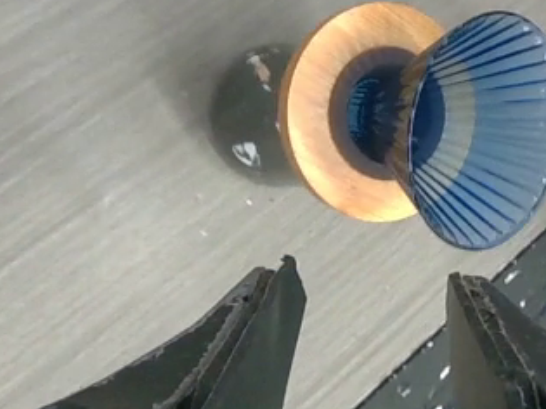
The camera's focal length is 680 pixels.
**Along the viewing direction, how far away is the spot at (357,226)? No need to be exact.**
48cm

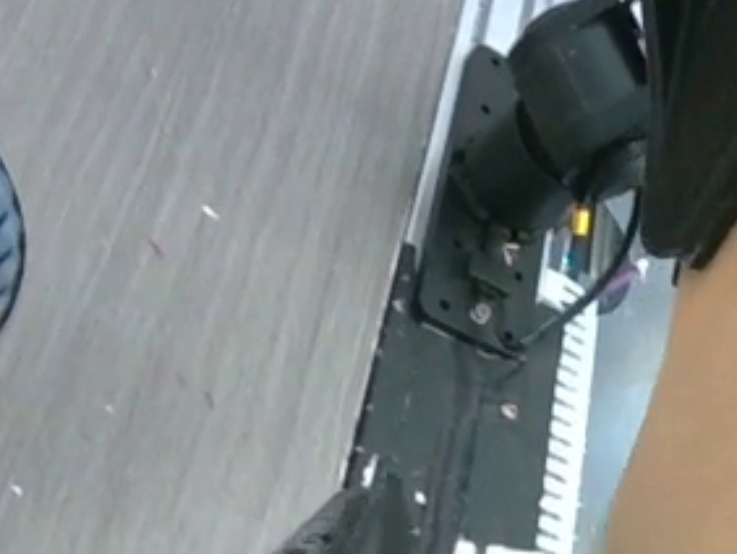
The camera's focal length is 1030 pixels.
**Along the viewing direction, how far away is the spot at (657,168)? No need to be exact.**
16cm

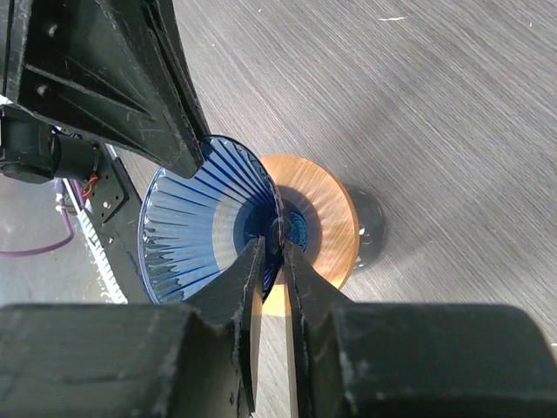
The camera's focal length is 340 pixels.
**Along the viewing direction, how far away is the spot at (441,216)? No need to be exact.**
29cm

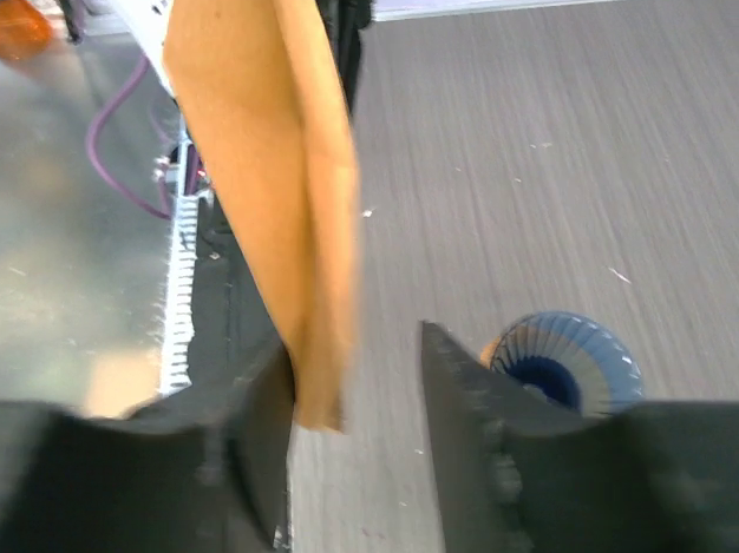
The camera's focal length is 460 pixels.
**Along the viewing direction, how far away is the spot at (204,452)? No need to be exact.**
7cm

